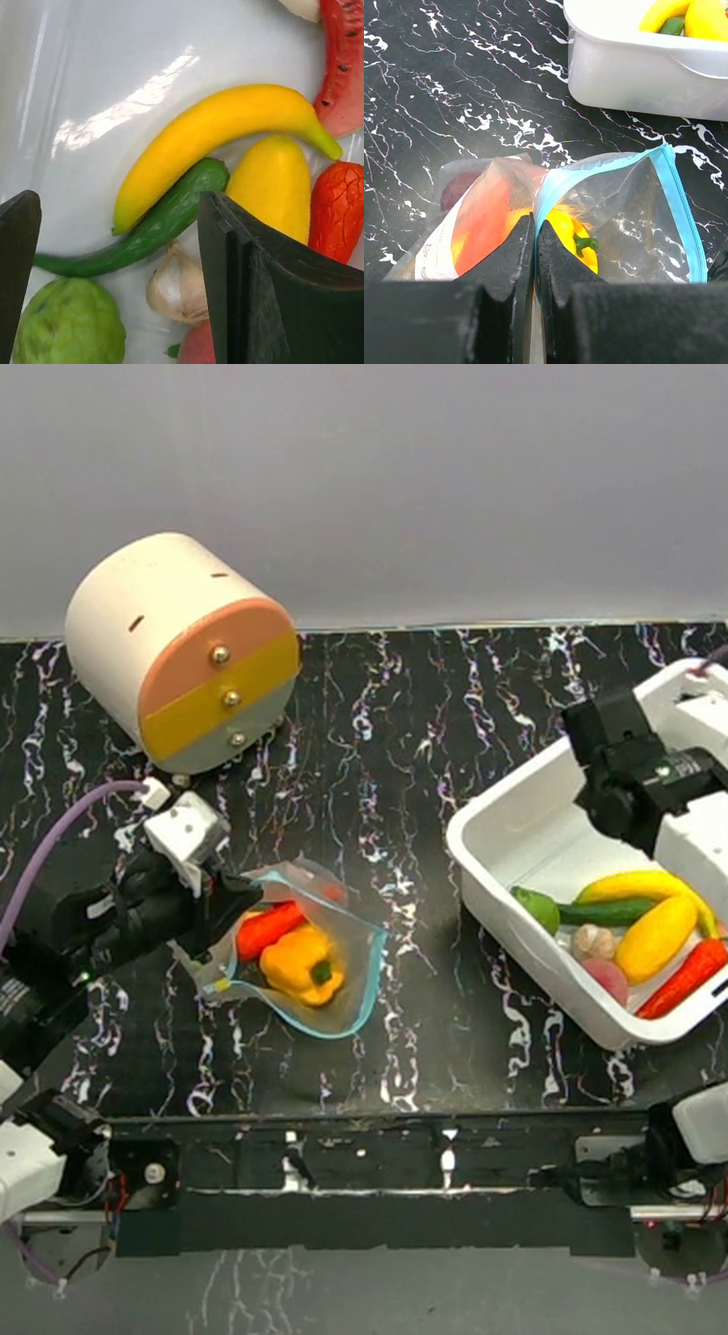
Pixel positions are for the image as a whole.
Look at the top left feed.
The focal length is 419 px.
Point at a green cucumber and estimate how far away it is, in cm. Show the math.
Pixel: (156, 225)
Edges: (57, 275), (229, 177)
Span in the image = √((229 - 57)² + (275 - 177)²) = 198 px
Actual span ≈ 13.9 cm
Depth = focal length × actual span / span in the image = 419 × 13.9 / 198 = 29.4 cm
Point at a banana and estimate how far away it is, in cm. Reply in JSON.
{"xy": [214, 137], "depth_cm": 27.3}
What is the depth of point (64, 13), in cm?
30.2
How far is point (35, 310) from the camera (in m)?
0.26
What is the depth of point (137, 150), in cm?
30.3
